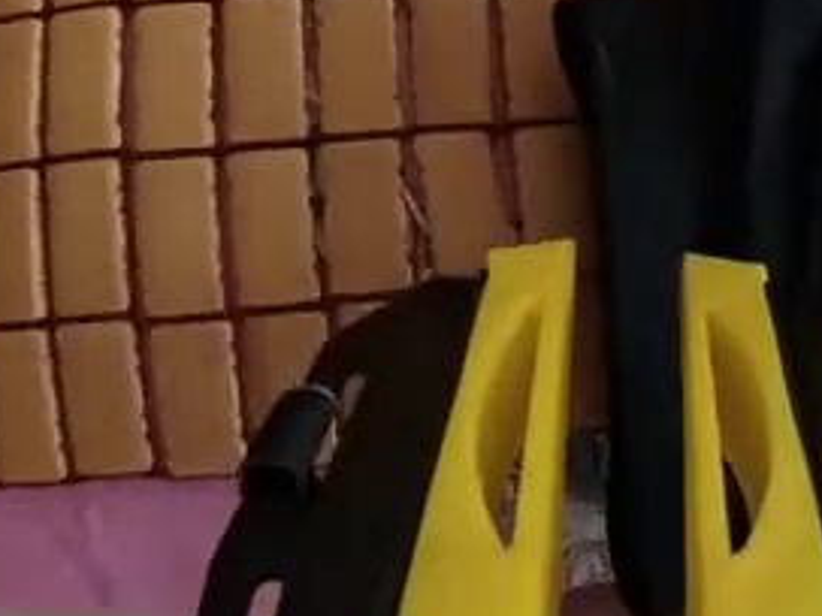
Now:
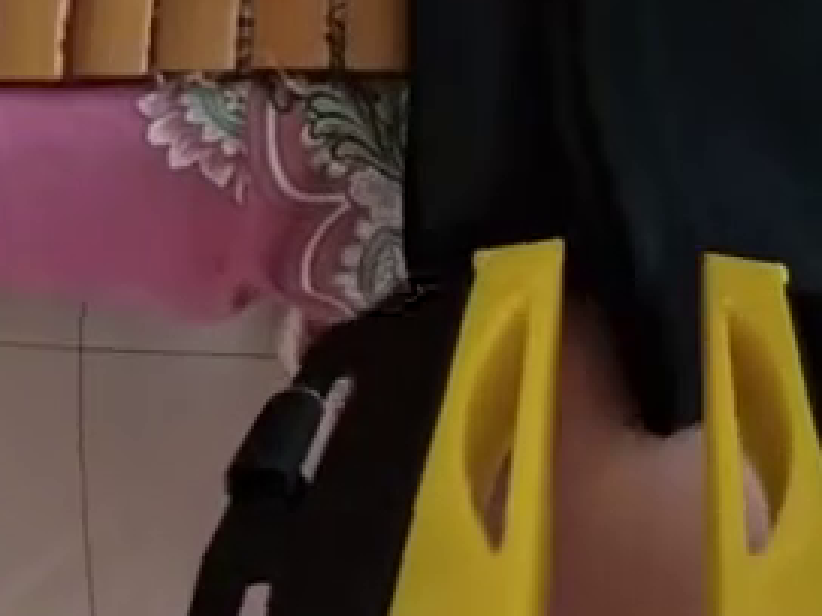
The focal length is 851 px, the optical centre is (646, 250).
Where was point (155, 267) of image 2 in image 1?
hidden
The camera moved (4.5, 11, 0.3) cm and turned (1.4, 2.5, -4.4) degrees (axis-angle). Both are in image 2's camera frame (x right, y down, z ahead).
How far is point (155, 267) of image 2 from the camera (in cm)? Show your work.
Match in image 1: hidden, so can't triangulate
Estimated depth: about 26.1 cm
